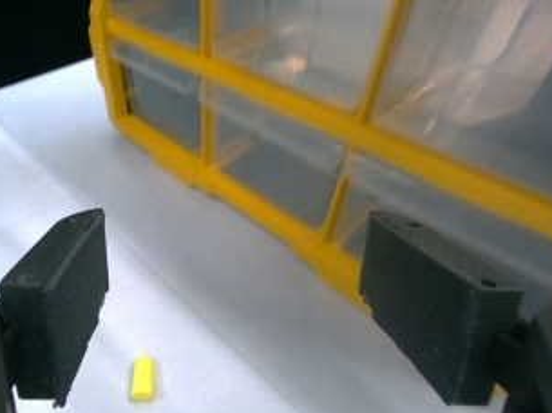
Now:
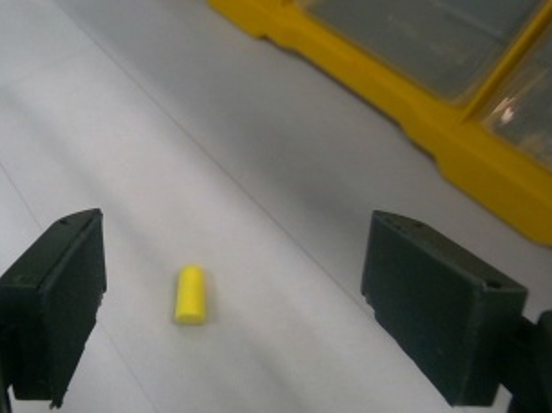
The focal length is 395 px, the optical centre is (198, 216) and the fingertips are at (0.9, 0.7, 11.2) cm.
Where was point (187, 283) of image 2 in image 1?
[140, 369]
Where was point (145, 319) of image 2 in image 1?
[108, 399]
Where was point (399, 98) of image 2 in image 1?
[284, 228]
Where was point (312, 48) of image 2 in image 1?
[227, 194]
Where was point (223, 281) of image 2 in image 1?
[168, 368]
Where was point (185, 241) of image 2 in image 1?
[139, 339]
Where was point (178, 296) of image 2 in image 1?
[133, 379]
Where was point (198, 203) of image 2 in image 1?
[148, 311]
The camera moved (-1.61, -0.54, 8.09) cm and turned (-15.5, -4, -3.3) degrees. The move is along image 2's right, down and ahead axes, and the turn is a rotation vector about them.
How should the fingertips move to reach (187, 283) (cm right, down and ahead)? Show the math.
Match in image 1: (140, 369)
Lens distortion: small
Without the rotation = (140, 369) rotated by (15.5, 4, 3.3) degrees = (166, 252)
Parallax in y = 252 - 283 = -31 px
Pixels from centre = 252 - 216 = 36 px
Depth = (focal length * move down - pixels from centre * move ahead) / parallax = (395 * (-0.54) - 36 * 8.09) / (-31) = (-213.3 - 291.24) / (-31) = -504.54 / (-31) = 16.3 cm
Right of the camera = (x - centre x) * depth / focal length = (187 - 198) * 16.3 / 395 = -0.5 cm
Down from the camera = (y - centre y) * depth / focal length = (283 - 216) * 16.3 / 395 = 2.8 cm
Offset = (right, down, depth) - fingertips = (-0.5, 2.8, 16.3) - (0.9, 0.7, 11.2) = (-1.4, 2.1, 5.1) cm
Between the fingers? no
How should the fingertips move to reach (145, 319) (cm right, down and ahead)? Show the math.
Match in image 1: (108, 399)
Lens distortion: small
Without the rotation = (108, 399) rotated by (15.5, 4, 3.3) degrees = (136, 276)
Parallax in y = 276 - 319 = -43 px
Pixels from centre = 276 - 216 = 60 px
Depth = (focal length * move down - pixels from centre * move ahead) / parallax = (395 * (-0.54) - 60 * 8.09) / (-43) = (-213.3 - 485.4) / (-43) = -698.7 / (-43) = 16.2 cm
Right of the camera = (x - centre x) * depth / focal length = (145 - 198) * 16.2 / 395 = -2.2 cm
Down from the camera = (y - centre y) * depth / focal length = (319 - 216) * 16.2 / 395 = 4.2 cm
Offset = (right, down, depth) - fingertips = (-2.2, 4.2, 16.2) - (0.9, 0.7, 11.2) = (-3.1, 3.5, 5.0) cm
Between the fingers? no
